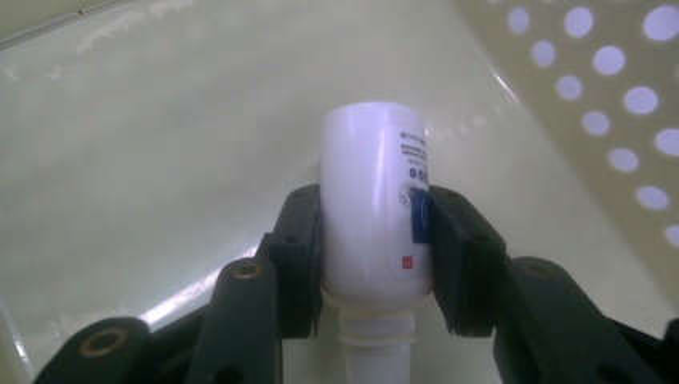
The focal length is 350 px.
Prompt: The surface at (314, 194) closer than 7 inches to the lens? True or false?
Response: True.

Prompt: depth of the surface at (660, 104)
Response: 4 inches.

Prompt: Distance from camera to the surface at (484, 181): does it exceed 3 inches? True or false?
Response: True.

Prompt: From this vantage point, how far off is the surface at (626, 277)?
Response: 5 inches.

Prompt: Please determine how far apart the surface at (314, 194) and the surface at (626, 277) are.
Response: 5 inches.

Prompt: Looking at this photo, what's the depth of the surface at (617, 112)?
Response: 4 inches.

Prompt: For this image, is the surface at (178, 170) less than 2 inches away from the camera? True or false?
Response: False.

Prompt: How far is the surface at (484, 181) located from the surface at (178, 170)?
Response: 4 inches.

